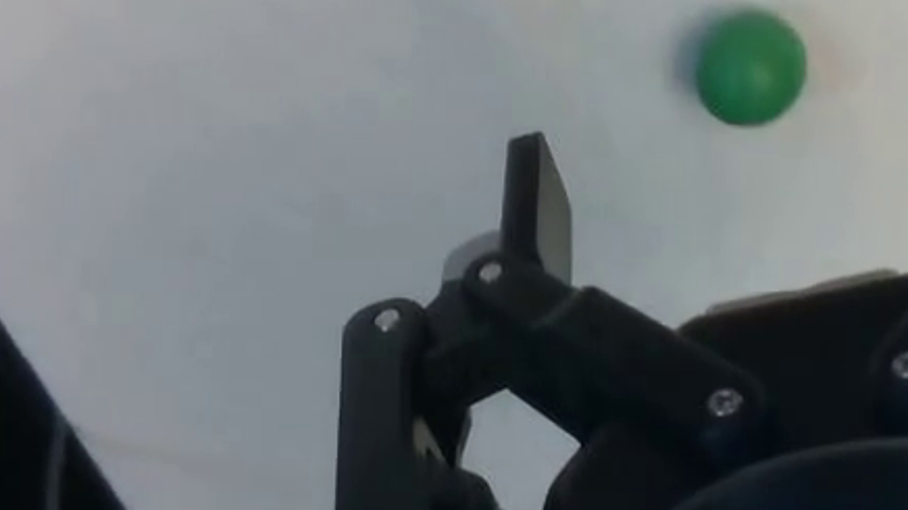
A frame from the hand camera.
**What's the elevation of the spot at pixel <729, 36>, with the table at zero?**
Its height is 30 millimeters.

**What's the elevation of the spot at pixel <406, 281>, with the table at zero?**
It's 0 millimeters up.

